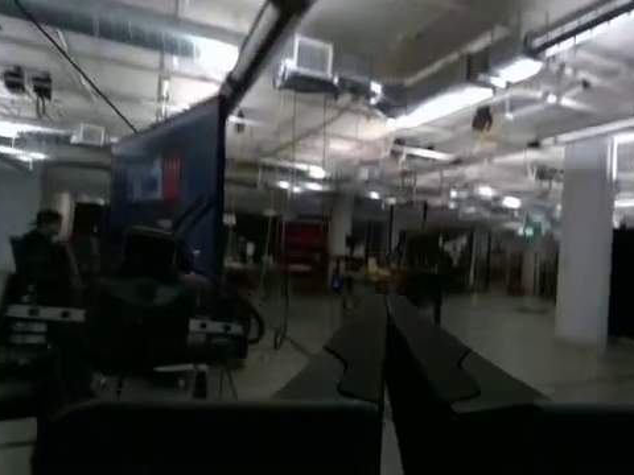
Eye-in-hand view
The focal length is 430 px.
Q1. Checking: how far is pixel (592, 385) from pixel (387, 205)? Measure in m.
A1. 3.05 meters

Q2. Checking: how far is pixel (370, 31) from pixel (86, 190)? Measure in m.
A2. 3.85 meters

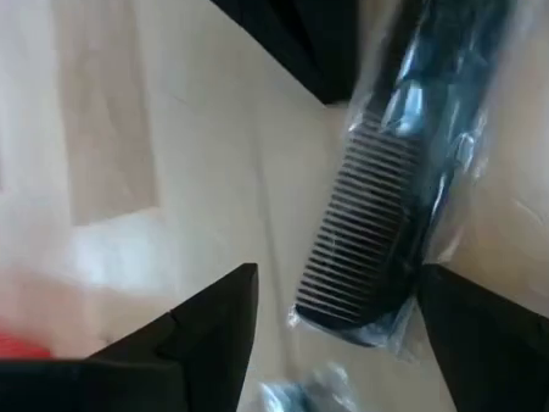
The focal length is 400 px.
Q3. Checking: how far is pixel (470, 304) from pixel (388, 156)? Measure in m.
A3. 0.04 meters

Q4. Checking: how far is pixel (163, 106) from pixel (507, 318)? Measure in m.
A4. 0.13 meters

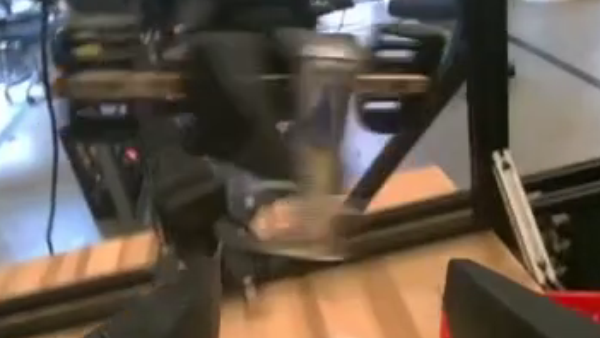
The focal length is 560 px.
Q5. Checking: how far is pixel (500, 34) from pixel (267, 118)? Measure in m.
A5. 0.43 meters

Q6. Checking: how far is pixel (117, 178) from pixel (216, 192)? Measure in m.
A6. 1.57 meters

